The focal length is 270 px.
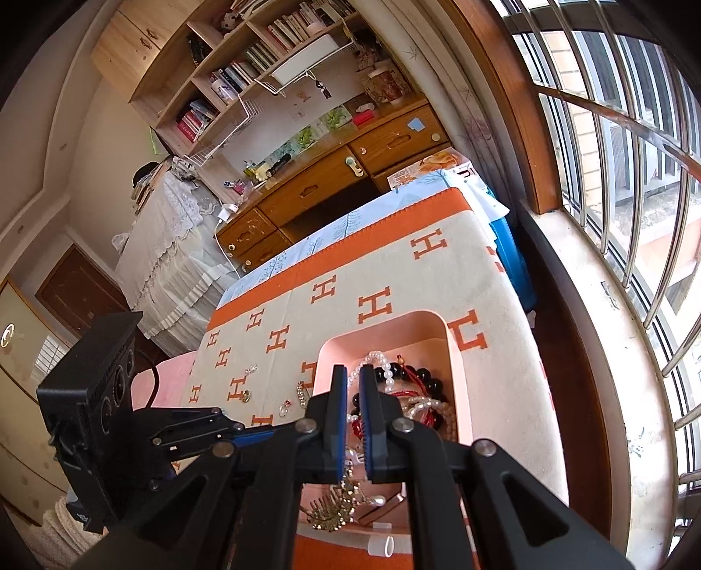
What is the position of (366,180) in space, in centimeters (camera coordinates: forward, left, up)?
(99.7, -6.2, 48.7)

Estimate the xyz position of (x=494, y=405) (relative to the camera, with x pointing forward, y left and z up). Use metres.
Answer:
(0.176, -0.112, -0.080)

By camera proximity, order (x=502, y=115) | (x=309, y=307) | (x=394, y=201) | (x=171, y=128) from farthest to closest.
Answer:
(x=171, y=128) > (x=502, y=115) > (x=394, y=201) > (x=309, y=307)

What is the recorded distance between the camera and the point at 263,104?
114.7 centimetres

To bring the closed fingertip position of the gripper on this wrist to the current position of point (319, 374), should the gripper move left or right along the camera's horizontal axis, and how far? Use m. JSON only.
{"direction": "left", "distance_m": 0.032}

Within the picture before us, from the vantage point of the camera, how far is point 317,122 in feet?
4.073

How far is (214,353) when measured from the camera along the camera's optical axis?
0.527 meters

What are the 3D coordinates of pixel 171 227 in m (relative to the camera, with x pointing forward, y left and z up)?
(1.260, 1.041, 0.431)

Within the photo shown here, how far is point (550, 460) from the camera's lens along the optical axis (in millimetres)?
123

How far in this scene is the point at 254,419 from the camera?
0.327 metres

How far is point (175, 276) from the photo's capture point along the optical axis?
1.371m

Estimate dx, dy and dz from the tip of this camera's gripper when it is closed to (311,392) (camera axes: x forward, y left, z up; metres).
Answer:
(0.169, 0.047, -0.069)

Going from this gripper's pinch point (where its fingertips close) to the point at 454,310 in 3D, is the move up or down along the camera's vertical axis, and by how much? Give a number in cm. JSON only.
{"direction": "up", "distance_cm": 2.8}

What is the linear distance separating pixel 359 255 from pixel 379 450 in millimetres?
366

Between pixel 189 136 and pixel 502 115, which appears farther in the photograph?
pixel 189 136

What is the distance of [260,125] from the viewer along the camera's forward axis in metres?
1.249

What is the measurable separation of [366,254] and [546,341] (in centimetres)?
70.5

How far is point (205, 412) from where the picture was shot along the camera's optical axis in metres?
0.168

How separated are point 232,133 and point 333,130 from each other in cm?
53.7

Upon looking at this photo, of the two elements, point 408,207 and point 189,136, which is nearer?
point 408,207

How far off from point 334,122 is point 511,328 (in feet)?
4.792

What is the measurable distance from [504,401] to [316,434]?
165 mm

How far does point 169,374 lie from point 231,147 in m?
1.346

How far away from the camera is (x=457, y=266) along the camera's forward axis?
0.287 m

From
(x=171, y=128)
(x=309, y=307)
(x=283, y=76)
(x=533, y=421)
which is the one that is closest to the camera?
(x=533, y=421)

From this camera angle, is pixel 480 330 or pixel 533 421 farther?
pixel 480 330

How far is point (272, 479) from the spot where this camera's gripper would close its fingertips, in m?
0.077
